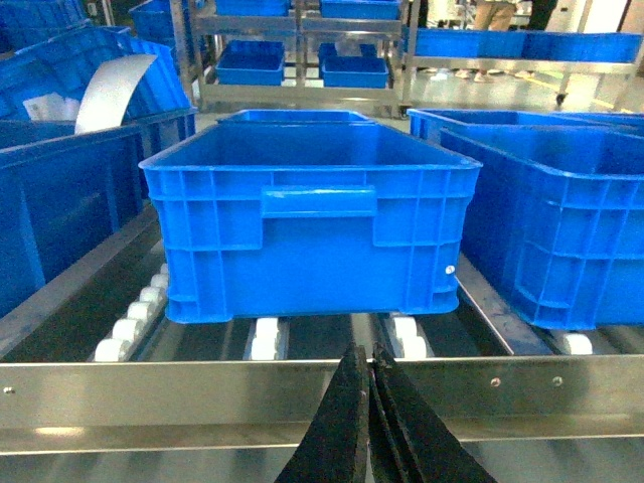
Pixel 521,377 is it farther from camera than pixel 507,244? Reply YES or NO.
NO
From where this photo was taken, how far away is pixel 166,197?
36.0 centimeters or so.
Pixel 549,359 is how far from the camera?
33.3 centimeters from the camera.
